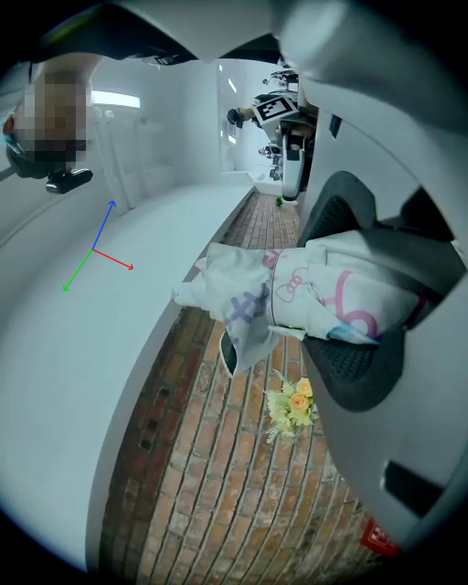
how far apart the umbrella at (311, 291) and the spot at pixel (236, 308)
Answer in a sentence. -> The Euclidean distance from the umbrella at (311, 291) to the spot at pixel (236, 308) measures 4.3 cm.
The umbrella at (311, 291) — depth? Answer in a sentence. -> Seen from the camera, the umbrella at (311, 291) lies at a depth of 6.7 cm.
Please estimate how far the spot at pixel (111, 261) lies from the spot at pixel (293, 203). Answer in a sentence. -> distance from the spot at pixel (111, 261) to the spot at pixel (293, 203) is roughly 192.0 cm
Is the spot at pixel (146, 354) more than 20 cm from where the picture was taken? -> Yes
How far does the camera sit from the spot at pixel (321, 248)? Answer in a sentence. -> The depth at the spot at pixel (321, 248) is 6.7 cm.
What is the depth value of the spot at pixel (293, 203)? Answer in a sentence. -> From where the picture was taken, the spot at pixel (293, 203) is about 148.0 cm away.
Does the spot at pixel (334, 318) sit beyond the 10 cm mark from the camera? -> No
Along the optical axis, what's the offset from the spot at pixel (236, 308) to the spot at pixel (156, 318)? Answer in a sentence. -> Relative to the camera, the spot at pixel (156, 318) is deeper than the spot at pixel (236, 308) by 30.9 cm.
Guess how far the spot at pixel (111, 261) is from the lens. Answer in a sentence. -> Looking through the camera, the spot at pixel (111, 261) is about 59.8 cm away.
